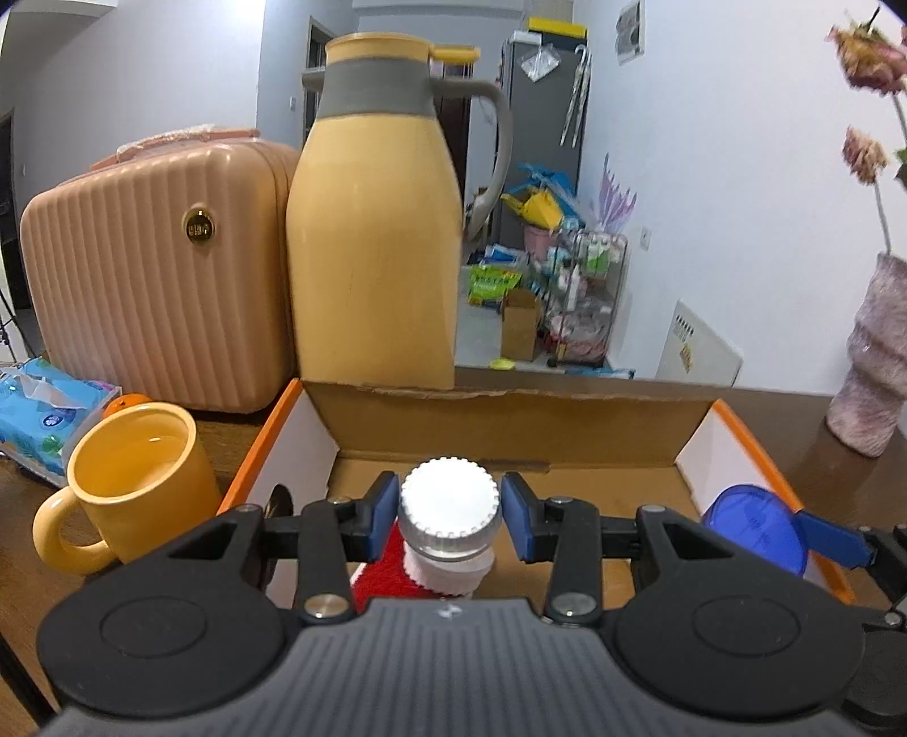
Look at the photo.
**Question:** To crop this photo so the yellow mug stays in but the tall yellow thermos jug is cut off, which side should I trim from, left or right?
**Answer:** right

**Question:** Gust hitting the yellow mug on its outward-facing side: would it move right or left in the photo?
**Answer:** right

**Question:** In a selfie-style mirrored version of this photo, is the pink ribbed case at (140, 305) on the right side?
**Answer:** yes

**Question:** With +z pointing forward from the camera, does the yellow mug have the lesser z coordinate compared with the white ribbed cap at (448, 518)?
**Answer:** no

